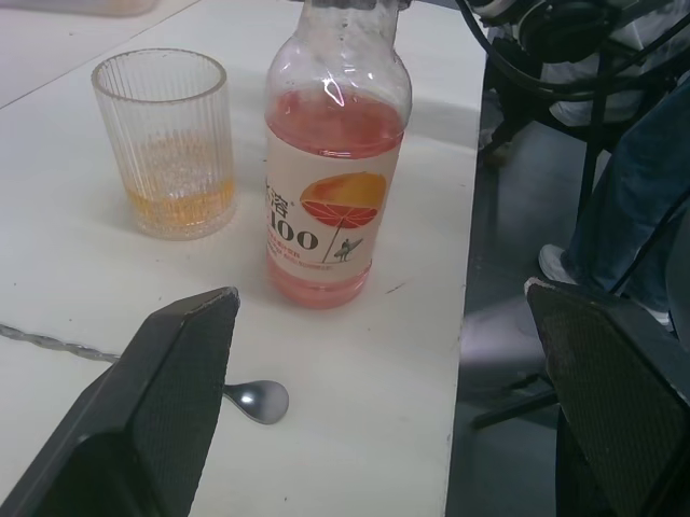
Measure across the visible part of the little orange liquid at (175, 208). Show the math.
True size ≈ 5.5 cm
Edges: (136, 211), (230, 204)
Size in pixels = √((230 − 136)² + (211 − 204)²) = 94 px
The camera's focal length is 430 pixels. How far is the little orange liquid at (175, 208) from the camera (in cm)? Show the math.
Distance from the camera = focal length × true size ÷ size in pixels = 430 × 5.5 ÷ 94 = 25.2 cm
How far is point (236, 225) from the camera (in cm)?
28.5
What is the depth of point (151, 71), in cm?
24.2
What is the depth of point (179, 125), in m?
0.214
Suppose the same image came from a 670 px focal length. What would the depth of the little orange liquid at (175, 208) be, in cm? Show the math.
Distance from the camera = focal length × true size ÷ size in pixels = 670 × 5.5 ÷ 94 = 39.2 cm
